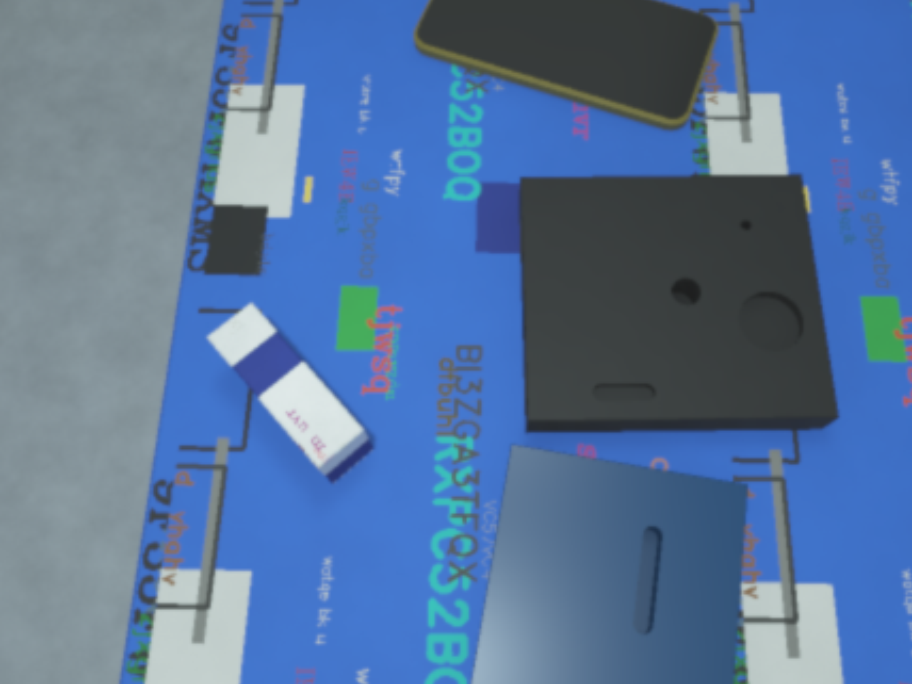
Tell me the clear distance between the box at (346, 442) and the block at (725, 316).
0.067m
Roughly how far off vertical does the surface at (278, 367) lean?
90°
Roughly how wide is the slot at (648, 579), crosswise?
0.008m
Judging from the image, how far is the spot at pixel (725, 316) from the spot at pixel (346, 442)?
0.171m
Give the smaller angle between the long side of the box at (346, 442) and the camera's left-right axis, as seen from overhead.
49°
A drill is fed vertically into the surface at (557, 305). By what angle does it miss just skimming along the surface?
90°
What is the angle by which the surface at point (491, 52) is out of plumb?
89°
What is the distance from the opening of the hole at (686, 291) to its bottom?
0.016m
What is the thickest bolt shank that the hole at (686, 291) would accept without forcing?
0.013m
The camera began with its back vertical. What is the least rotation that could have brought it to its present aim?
70°
